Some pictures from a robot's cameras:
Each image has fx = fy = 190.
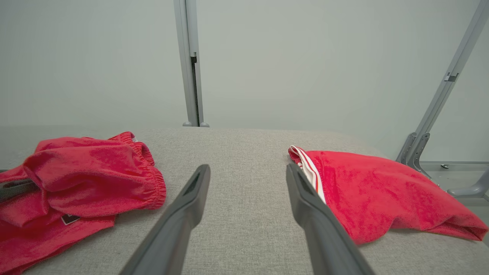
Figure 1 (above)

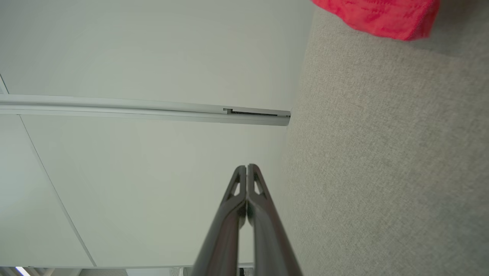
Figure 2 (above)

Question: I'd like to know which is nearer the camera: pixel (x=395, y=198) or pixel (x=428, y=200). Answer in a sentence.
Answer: That would be pixel (x=428, y=200).

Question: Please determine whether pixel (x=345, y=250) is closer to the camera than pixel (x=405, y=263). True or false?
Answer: false

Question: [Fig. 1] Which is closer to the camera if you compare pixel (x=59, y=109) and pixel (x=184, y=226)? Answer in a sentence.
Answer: Pixel (x=184, y=226) is closer to the camera.

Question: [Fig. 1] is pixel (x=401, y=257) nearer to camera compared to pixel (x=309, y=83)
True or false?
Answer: true

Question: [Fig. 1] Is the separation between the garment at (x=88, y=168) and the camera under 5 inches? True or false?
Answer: false

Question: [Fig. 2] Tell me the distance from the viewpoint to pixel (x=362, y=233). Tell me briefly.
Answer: Around 7.0 inches.

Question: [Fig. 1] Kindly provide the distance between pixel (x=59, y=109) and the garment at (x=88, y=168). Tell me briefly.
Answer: 34.1 inches or so.

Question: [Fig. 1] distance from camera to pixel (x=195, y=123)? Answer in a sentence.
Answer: That's 32.3 inches.

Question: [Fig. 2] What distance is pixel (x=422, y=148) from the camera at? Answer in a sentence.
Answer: It's about 5.0 inches away.

